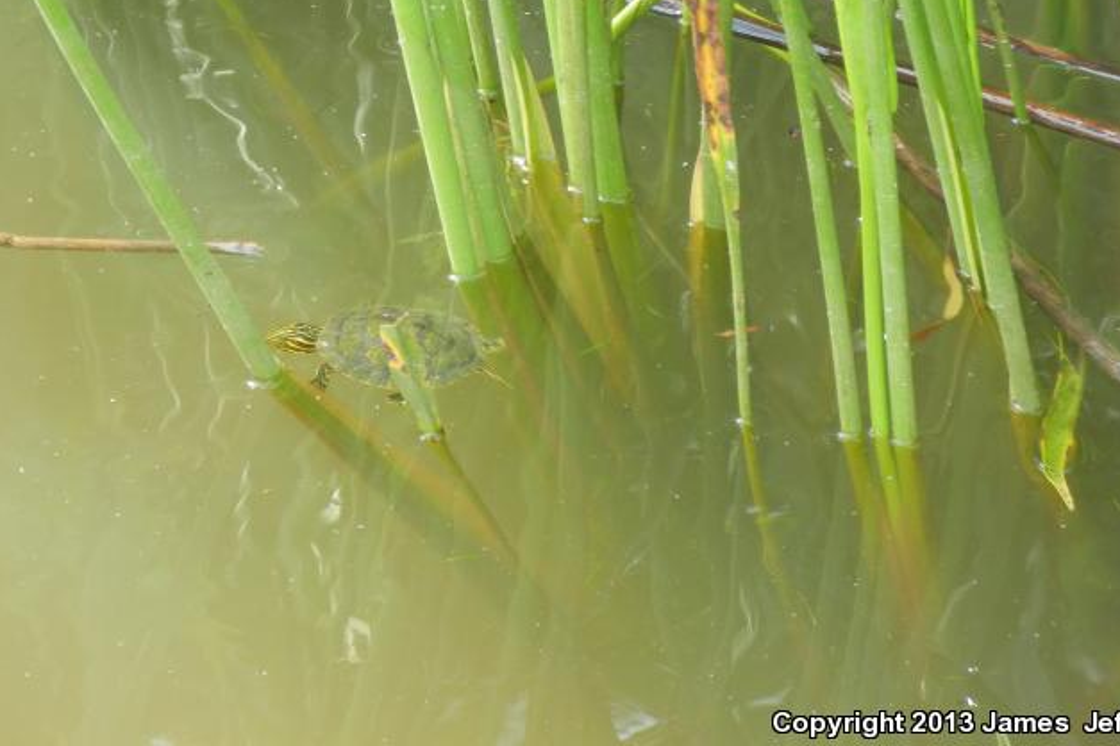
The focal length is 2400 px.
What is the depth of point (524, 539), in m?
0.850
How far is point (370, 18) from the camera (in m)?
1.125
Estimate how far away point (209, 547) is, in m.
0.847
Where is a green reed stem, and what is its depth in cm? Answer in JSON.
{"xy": [870, 109], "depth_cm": 78.8}
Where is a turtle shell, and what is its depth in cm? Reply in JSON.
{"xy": [418, 325], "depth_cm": 91.0}
